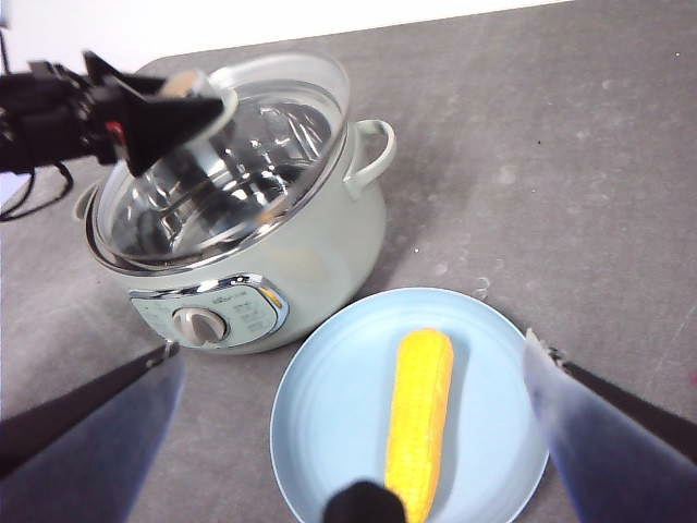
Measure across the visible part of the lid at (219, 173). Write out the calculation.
Physical size ~ 25.1 cm
Opposite edges: (122, 268), (335, 63)
Apparent size = sqrt((335 - 122)**2 + (268 - 63)**2) = 296 px
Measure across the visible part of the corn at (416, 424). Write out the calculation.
Physical size ~ 3.5 cm
Opposite edges: (391, 422), (443, 428)
Apparent size = sqrt((443 - 391)**2 + (428 - 422)**2) = 52 px
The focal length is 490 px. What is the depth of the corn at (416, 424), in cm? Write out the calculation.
Depth = focal length * physical size / apparent size = 490 * 3.5 / 52 = 33.0 cm
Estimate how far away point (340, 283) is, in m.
0.403
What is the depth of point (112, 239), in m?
0.406
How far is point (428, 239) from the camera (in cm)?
47.0
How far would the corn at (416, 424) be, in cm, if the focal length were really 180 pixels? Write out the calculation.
Depth = focal length * physical size / apparent size = 180 * 3.5 / 52 = 12.1 cm
